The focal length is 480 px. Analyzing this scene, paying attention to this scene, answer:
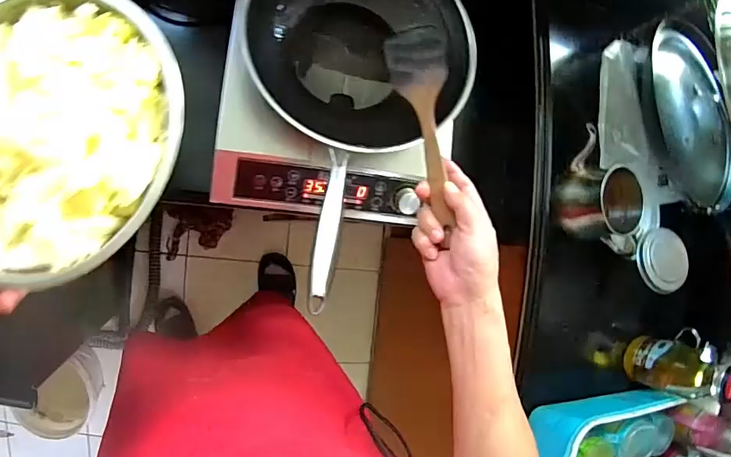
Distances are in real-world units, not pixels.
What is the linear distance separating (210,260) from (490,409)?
3.597ft

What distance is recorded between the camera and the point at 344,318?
1487 mm

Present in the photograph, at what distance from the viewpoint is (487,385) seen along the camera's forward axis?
0.441 meters

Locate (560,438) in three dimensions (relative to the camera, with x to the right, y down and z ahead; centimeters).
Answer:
(30.5, 31.4, 64.1)

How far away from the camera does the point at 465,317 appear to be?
47.0 cm

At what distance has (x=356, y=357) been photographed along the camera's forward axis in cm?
150.1

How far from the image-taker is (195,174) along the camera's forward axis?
0.817 meters

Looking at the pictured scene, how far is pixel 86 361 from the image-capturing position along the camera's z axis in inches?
43.94

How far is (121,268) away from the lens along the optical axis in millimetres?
1229

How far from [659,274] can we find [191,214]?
119.9 cm

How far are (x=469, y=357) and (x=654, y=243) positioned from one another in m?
0.399

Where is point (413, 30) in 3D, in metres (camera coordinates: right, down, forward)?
(0.063, -0.243, 0.555)

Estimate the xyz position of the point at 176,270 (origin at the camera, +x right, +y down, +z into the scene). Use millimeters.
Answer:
(-552, 121, 1333)

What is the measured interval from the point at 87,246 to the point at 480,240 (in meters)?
0.359

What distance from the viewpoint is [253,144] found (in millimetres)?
655

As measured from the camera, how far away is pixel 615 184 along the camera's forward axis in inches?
29.18

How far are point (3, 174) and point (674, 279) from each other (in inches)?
31.99
